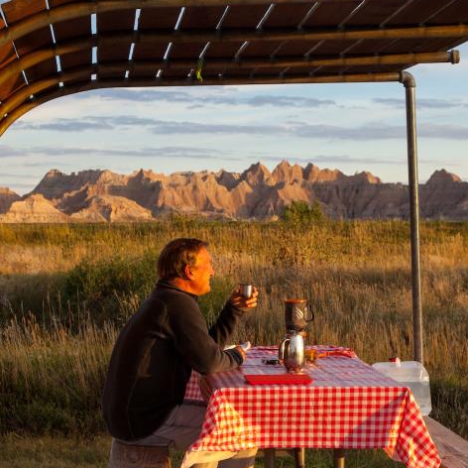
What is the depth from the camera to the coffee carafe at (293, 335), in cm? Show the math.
Edge pixels: (300, 298), (291, 373)
Physical size across the view ≈ 30.5 cm
Size in the image = sqrt((300 - 291)^2 + (373 - 298)^2) = 76 px
Focal length ≈ 1020 px
Depth = focal length * physical size / size in the image = 1020 * 30.5 / 76 = 409.3 cm
